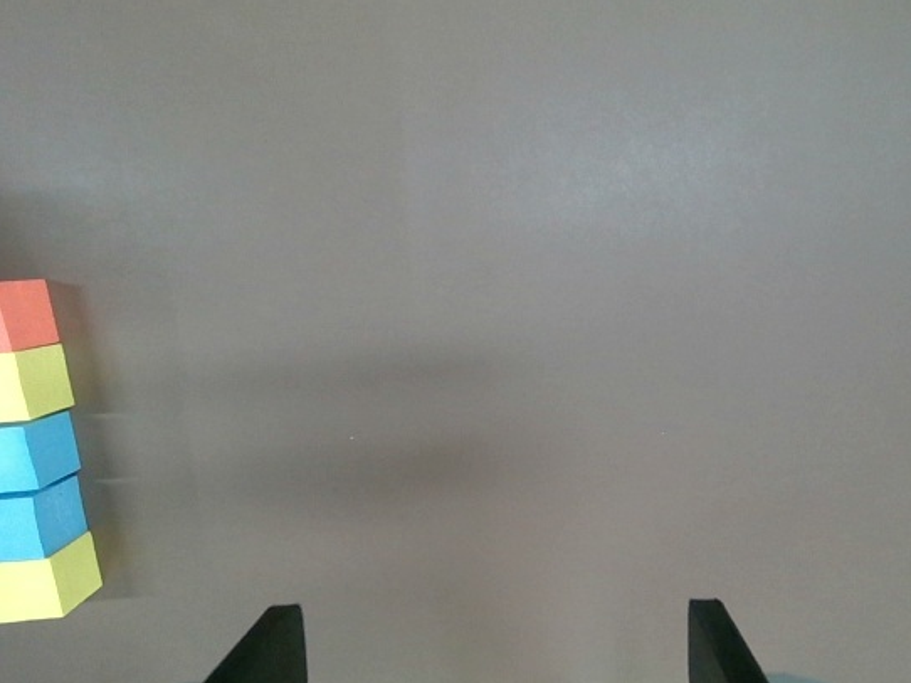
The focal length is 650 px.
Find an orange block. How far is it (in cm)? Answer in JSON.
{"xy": [26, 313], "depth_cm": 57.2}
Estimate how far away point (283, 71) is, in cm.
57.2
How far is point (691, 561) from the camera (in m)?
0.67
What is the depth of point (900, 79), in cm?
58.4
